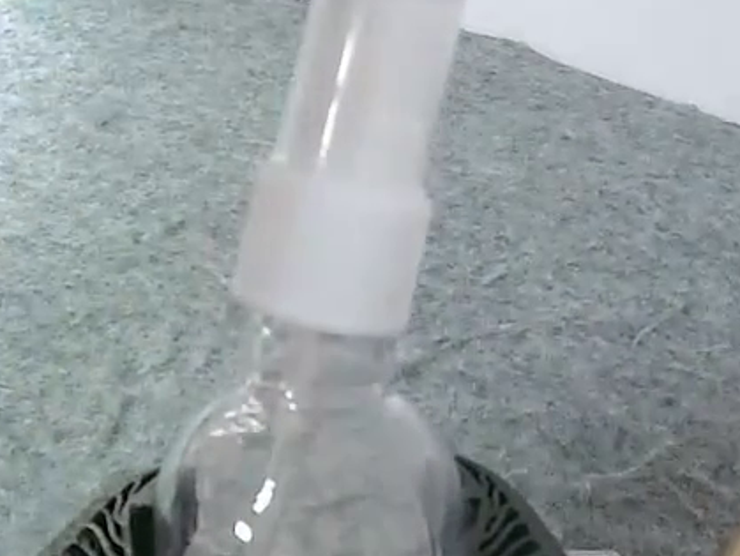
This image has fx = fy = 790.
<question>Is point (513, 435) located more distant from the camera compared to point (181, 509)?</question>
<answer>Yes.</answer>
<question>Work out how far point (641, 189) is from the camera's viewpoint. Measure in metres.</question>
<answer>0.370</answer>
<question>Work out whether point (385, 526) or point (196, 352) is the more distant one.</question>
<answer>point (196, 352)</answer>
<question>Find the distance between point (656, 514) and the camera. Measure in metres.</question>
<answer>0.249</answer>
